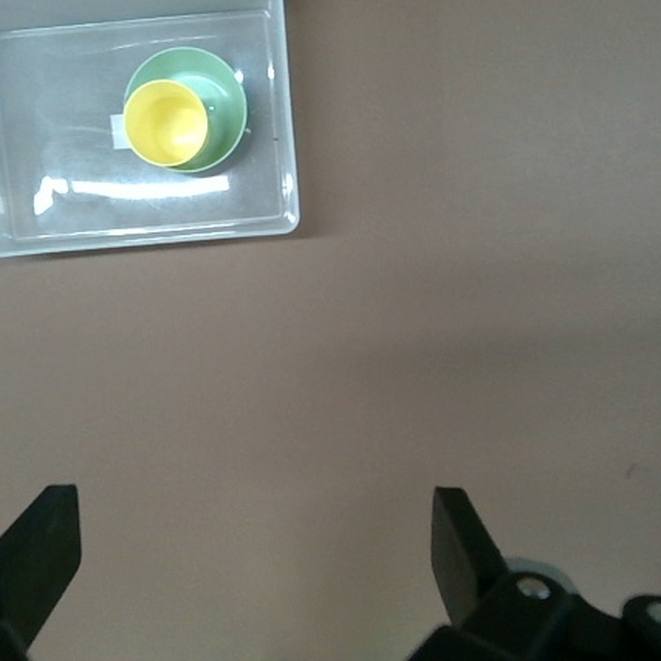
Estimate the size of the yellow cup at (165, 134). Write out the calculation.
True span ≈ 7.7 cm
Endpoints: (165, 79), (165, 166)
Apparent span = 166 − 79 = 87 px
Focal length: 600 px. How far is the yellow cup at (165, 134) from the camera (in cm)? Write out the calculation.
Depth = focal length × true span / apparent span = 600 × 7.7 / 87 = 53.1 cm
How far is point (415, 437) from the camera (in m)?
0.67
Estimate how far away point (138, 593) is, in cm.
69.1
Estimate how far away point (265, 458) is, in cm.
67.1
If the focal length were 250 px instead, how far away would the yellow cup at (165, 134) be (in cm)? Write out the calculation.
Depth = focal length × true span / apparent span = 250 × 7.7 / 87 = 22.1 cm
